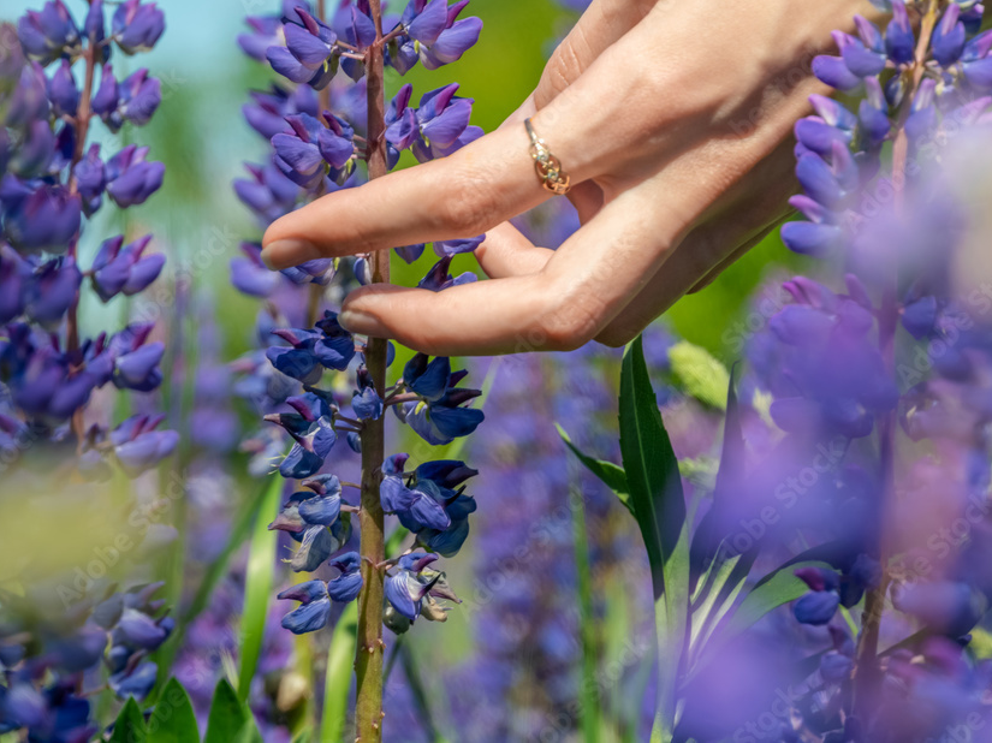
Q: Let me know the depth of the gold ring at (x=546, y=164).
A: 0.299 m
Q: What depth does the camera see the green leaf at (x=648, y=465) at?
A: 0.292 m
Q: Report the longest visible dimension of the gold ring at (x=546, y=164).
A: 0.019 m
